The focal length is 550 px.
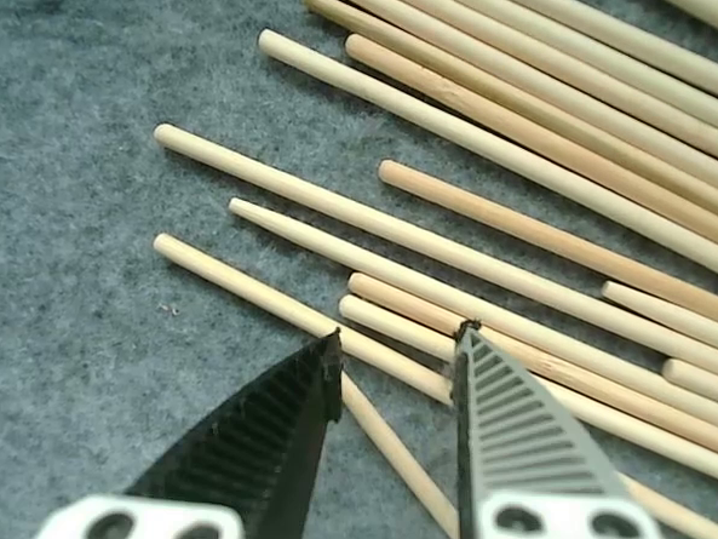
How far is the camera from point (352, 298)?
5.35 inches

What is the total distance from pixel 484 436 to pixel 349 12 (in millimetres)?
105

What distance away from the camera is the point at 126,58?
148 mm

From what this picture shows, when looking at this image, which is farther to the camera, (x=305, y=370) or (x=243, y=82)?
(x=243, y=82)

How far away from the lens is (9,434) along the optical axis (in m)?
0.15

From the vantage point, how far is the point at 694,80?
129 mm

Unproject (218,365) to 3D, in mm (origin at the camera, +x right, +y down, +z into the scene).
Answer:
(-37, 25, 145)

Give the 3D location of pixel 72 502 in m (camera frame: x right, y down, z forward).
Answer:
(-0.078, 0.063, 0.149)

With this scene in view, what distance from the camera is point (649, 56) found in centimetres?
13.0

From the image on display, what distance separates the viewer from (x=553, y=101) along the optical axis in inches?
5.18

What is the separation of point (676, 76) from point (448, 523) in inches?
4.76

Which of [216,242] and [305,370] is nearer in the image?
[305,370]

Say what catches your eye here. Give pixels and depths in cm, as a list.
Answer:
- grey mat (80, 257): 14.9 cm
- loose chopsticks (498, 216): 13.3 cm

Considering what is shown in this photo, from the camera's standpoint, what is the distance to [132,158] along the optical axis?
0.484 feet

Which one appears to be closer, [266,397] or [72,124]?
[266,397]

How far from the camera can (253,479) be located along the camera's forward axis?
0.290 feet

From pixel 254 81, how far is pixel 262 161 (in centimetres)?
2.1

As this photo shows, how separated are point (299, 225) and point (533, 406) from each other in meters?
0.07
